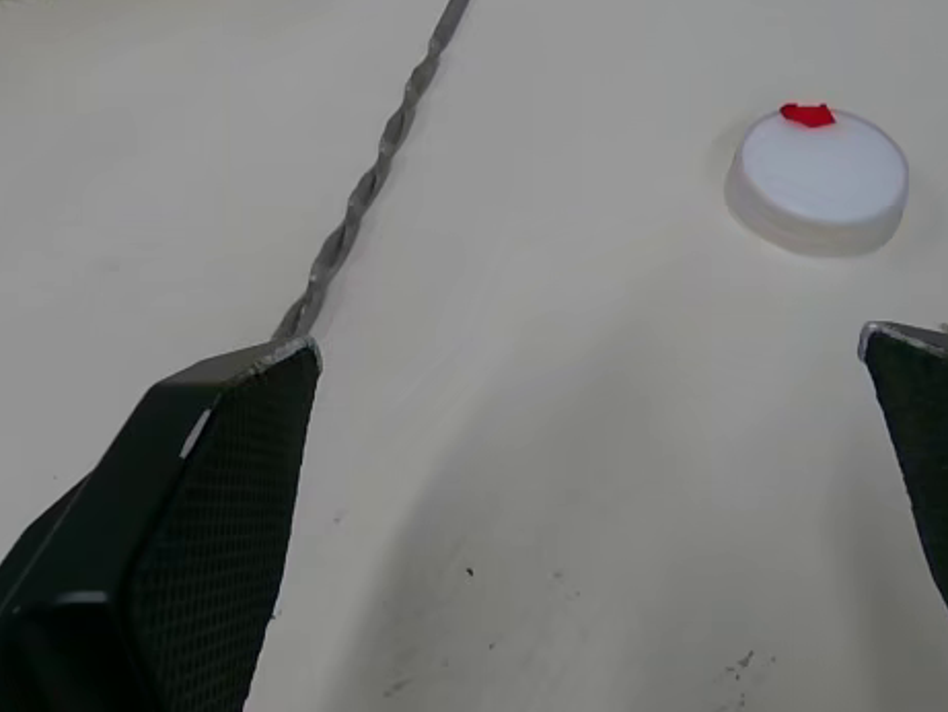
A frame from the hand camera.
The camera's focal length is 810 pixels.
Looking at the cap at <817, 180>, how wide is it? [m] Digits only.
0.038
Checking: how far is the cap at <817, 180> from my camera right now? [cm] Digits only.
17.3
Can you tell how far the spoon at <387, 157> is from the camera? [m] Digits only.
0.194
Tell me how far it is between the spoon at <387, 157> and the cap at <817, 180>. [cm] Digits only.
9.8
